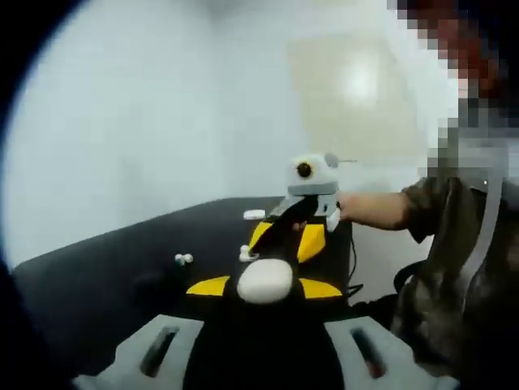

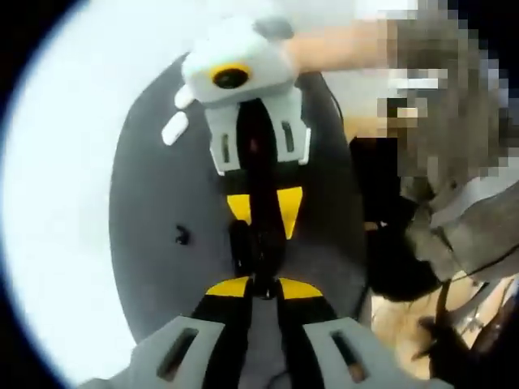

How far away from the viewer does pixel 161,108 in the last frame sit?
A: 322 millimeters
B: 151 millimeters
A
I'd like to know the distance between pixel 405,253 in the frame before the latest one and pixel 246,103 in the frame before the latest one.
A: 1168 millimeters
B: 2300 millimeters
A
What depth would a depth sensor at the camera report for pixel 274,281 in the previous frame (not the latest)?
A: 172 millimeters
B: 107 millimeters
B
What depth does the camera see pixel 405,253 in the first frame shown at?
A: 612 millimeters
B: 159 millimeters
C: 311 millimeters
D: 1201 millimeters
A
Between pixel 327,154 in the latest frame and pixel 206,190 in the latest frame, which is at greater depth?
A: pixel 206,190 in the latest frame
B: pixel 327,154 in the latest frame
A
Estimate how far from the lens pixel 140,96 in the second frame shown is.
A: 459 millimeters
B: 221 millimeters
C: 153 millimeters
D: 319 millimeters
A
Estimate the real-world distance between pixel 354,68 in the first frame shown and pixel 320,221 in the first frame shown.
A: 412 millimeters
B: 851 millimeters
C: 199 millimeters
B
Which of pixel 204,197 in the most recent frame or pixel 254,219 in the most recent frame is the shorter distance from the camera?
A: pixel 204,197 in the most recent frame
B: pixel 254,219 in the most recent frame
B
